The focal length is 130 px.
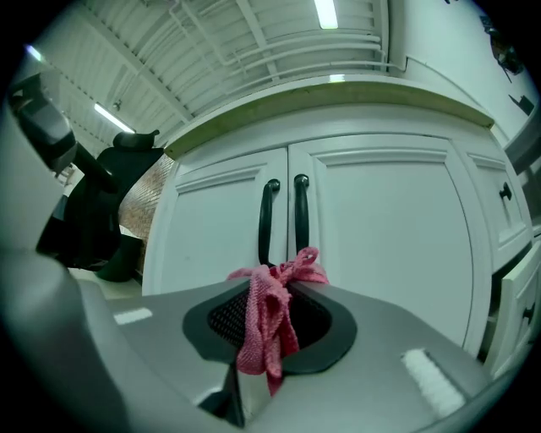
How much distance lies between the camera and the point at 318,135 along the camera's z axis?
0.168 metres

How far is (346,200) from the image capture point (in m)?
0.130

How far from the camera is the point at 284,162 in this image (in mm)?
175

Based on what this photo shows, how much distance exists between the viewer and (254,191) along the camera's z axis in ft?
0.586

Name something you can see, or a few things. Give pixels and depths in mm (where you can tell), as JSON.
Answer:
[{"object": "cloth", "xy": [269, 315]}, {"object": "handles", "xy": [269, 221], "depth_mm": 128}]

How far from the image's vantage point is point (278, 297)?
0.081 metres

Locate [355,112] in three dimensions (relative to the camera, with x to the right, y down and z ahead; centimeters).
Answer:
(14.2, -17.2, 16.0)

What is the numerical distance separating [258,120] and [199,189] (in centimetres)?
18.4

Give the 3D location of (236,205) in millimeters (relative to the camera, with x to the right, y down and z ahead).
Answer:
(-52, -12, 182)

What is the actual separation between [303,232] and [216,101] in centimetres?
276.8

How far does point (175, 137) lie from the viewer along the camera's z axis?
279mm

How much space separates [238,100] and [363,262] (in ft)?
1.153

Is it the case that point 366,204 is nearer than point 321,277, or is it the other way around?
point 321,277

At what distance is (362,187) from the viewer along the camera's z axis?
5.01 inches

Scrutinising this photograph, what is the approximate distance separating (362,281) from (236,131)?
32.7 cm

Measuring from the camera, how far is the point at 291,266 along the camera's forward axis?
96 mm

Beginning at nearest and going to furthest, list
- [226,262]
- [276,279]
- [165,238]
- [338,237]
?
[276,279] → [338,237] → [226,262] → [165,238]

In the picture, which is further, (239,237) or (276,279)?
(239,237)
